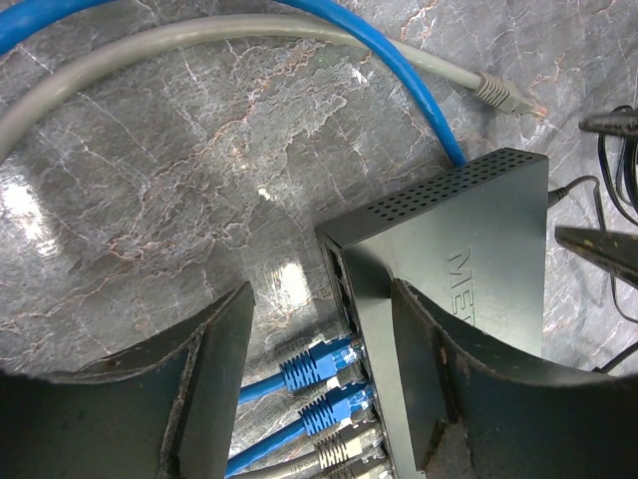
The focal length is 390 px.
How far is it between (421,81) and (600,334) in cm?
30.3

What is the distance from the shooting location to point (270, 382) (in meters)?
0.165

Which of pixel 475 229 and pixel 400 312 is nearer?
pixel 400 312

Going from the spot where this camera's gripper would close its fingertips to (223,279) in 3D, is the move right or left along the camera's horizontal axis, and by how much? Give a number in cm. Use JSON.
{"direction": "left", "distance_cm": 3.6}

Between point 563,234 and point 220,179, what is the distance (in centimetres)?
15.5

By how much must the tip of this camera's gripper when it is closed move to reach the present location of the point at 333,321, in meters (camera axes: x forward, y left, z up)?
(0.030, -0.006, -0.018)

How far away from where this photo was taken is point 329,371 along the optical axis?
0.539 ft

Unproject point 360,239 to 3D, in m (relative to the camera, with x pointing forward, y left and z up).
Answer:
(0.140, -0.013, 0.001)

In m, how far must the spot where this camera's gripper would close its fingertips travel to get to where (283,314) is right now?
0.025

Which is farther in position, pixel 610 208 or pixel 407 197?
pixel 610 208

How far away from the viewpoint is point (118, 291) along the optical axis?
0.425ft

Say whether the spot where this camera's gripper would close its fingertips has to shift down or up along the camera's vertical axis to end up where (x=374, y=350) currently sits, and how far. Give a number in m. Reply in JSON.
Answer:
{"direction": "down", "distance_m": 0.026}

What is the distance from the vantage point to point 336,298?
171 mm

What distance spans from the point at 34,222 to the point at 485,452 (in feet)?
0.419

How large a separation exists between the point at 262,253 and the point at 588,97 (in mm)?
206

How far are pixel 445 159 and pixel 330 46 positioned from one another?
0.076m

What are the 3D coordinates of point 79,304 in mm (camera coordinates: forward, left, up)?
(125, 79, -21)

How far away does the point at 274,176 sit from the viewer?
0.471ft

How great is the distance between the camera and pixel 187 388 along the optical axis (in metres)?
0.081

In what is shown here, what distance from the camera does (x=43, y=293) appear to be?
119 millimetres

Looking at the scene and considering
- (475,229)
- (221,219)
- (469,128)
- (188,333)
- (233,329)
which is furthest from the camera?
(469,128)

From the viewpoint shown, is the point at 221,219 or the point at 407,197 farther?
the point at 407,197

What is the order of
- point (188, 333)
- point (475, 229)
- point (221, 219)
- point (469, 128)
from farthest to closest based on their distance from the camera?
point (469, 128) > point (475, 229) > point (221, 219) > point (188, 333)

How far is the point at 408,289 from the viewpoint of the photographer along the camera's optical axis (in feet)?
0.451

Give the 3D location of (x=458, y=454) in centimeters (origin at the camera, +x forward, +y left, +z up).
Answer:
(7.7, -2.7, -4.2)

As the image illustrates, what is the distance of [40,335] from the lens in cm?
12.2

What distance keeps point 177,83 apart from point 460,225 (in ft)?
0.372
